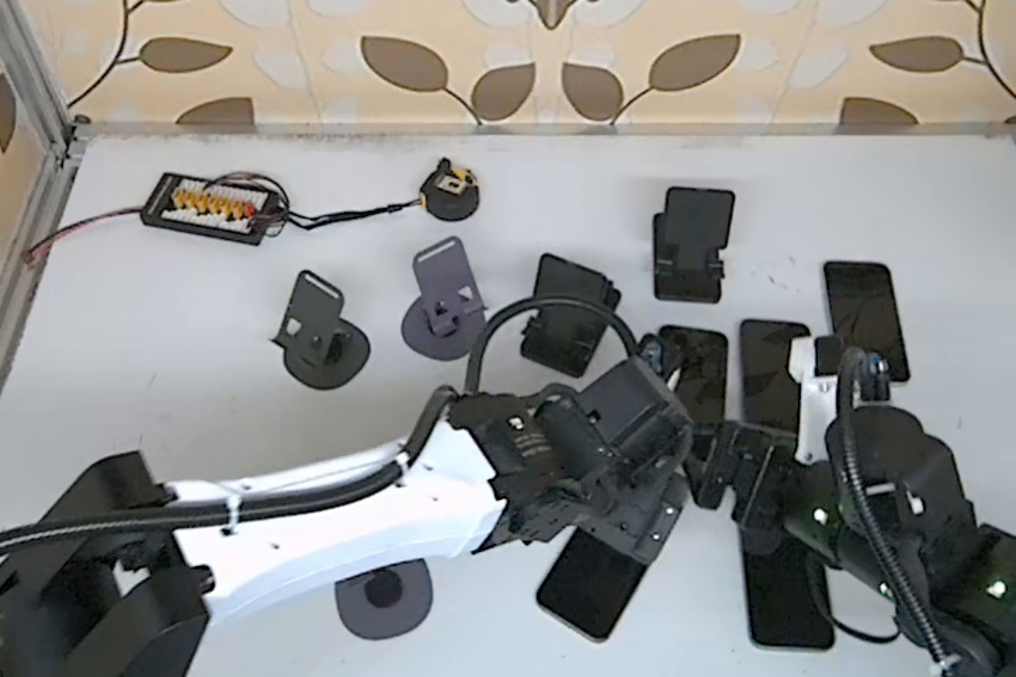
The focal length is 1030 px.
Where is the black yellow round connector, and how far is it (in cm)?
(444, 179), 114.4 cm
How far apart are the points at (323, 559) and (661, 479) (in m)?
0.31
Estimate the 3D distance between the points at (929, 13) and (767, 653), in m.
0.70
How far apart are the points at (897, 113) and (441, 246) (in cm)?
61.7
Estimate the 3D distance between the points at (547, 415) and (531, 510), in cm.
7.8
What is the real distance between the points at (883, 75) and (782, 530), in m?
0.67
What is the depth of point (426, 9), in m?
1.14
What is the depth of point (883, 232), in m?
1.13
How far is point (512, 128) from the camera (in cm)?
127.5
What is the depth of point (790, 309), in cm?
108.8
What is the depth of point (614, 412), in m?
0.63
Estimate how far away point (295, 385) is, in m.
1.01
